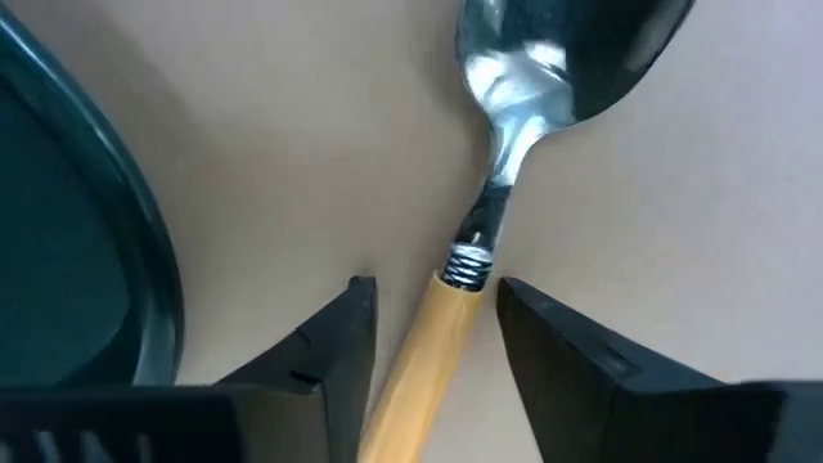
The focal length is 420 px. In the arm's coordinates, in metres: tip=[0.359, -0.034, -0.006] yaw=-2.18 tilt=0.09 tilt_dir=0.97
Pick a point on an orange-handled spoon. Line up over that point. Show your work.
Orange-handled spoon: at (449, 320)
Where the gripper would land: (451, 302)
Error right in the image ≈ -0.001 m
Error up in the image ≈ 0.001 m
Image right, in the arm's axes = (cos(yaw), sin(yaw)) = (cos(-2.18), sin(-2.18)) = (-0.572, -0.820)
Image up, in the arm's axes = (-sin(yaw), cos(yaw)) = (0.820, -0.572)
Move = error right × image right + error up × image up = -0.001 × (-0.572, -0.820) + 0.001 × (0.820, -0.572) = (0.001, 0.000) m
Target = tip + move = (0.359, -0.034) + (0.001, 0.000) = (0.360, -0.034) m
Distance to move = √(0.001² + 0.000²) = 0.001 m
Already lined up (within 0.02 m)? 0.001 < 0.02, so yes
